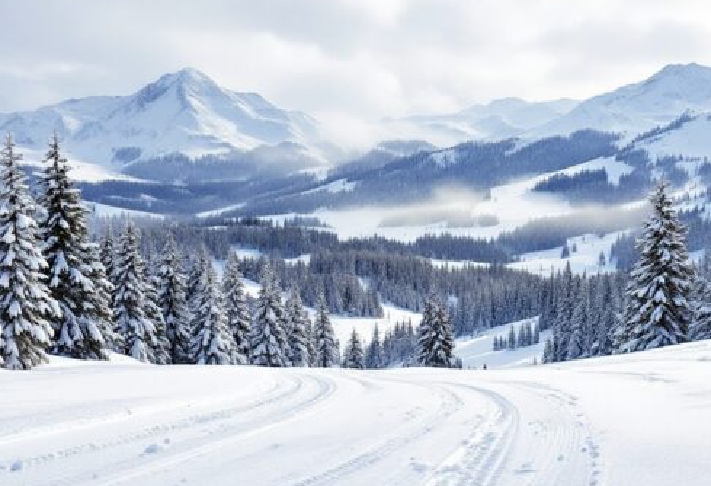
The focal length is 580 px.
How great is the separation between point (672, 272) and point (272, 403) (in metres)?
26.8

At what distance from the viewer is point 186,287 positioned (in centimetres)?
4620

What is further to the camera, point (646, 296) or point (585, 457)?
point (646, 296)

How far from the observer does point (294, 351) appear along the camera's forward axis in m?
51.6

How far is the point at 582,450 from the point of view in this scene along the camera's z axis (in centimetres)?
608

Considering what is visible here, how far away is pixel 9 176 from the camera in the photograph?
25.1 m

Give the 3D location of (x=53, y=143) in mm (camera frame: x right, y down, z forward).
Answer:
(-13395, -4324, 27754)

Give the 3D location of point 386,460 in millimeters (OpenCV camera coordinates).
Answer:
(327, 2329, 6022)

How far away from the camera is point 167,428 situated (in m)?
7.80

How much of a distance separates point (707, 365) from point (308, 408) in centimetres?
915

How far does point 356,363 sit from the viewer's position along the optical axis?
6724cm

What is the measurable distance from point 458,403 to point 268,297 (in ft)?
126

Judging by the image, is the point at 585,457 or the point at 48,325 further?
the point at 48,325

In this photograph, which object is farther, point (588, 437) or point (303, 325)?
point (303, 325)

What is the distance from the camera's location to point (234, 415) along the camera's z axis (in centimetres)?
886

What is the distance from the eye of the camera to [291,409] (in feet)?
31.0

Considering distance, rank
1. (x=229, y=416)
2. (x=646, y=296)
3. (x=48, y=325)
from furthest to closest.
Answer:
1. (x=646, y=296)
2. (x=48, y=325)
3. (x=229, y=416)

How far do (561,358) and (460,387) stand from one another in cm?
6400

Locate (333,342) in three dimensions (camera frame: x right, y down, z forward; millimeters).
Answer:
(-2242, 10714, 61532)

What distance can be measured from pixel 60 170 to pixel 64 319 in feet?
23.0

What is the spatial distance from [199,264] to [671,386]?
38.4 m

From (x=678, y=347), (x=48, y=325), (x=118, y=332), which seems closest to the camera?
(x=678, y=347)

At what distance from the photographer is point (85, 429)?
7.70m
